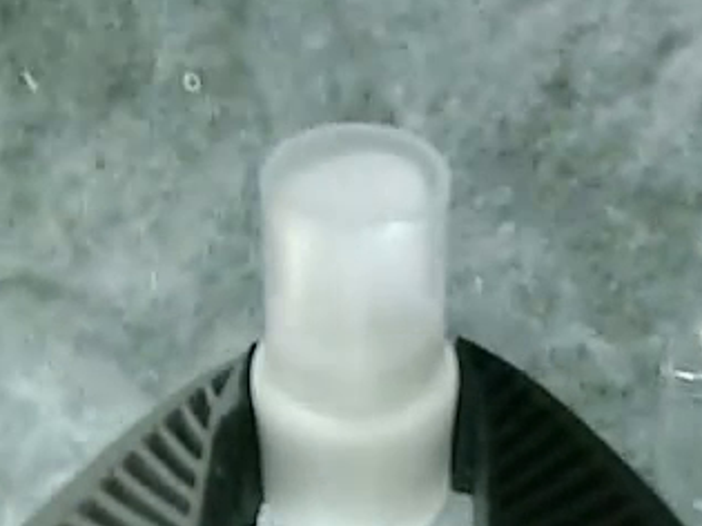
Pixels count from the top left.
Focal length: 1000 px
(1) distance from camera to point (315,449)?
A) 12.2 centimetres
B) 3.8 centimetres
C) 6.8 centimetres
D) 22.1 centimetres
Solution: A
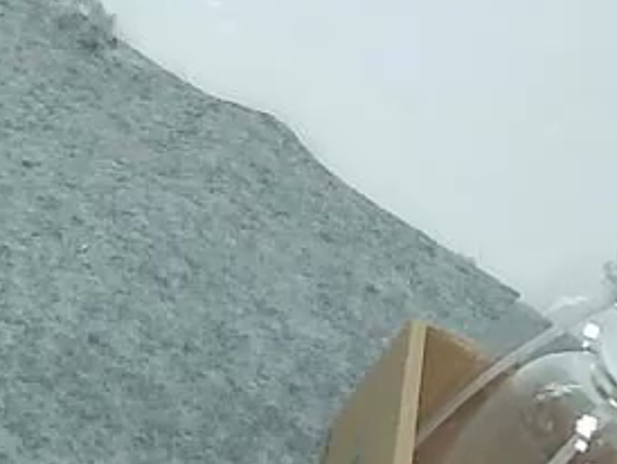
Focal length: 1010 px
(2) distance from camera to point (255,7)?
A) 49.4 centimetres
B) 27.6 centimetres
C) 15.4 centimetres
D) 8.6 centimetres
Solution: A
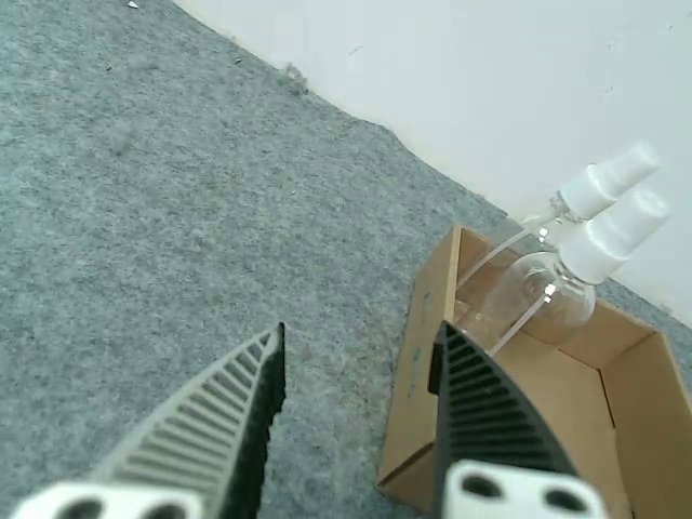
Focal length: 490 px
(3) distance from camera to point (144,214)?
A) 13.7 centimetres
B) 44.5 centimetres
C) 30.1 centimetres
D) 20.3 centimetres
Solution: C
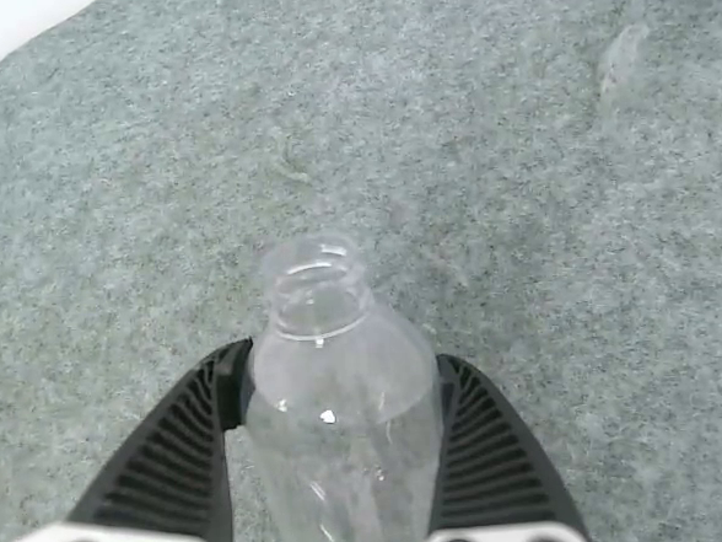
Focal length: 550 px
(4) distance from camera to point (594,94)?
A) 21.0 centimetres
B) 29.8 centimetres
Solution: B
